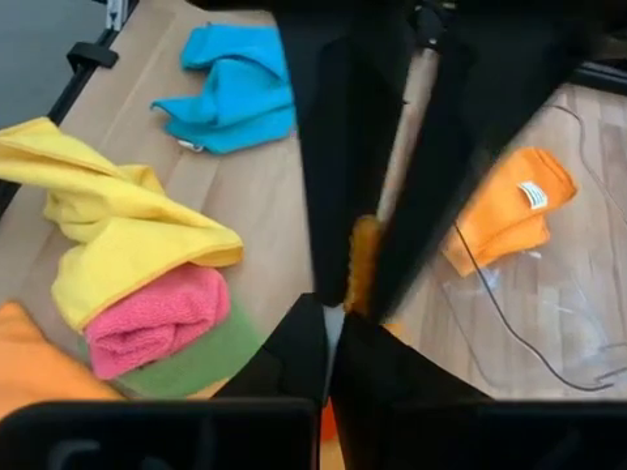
Give me the depth of pixel column 487, row 84.
Options: 0.14 m | 0.07 m
0.07 m

Give the 3D distance separating pixel column 28, row 65 and pixel column 338, row 415.
Options: 0.31 m | 1.20 m | 0.16 m | 0.61 m
0.61 m

Along the viewing direction, how far away is pixel column 107, row 346?
Options: 0.66 m | 0.31 m
0.31 m

Which is the more distant of pixel column 438, row 392 and pixel column 338, row 415?
Options: pixel column 338, row 415 | pixel column 438, row 392
pixel column 338, row 415

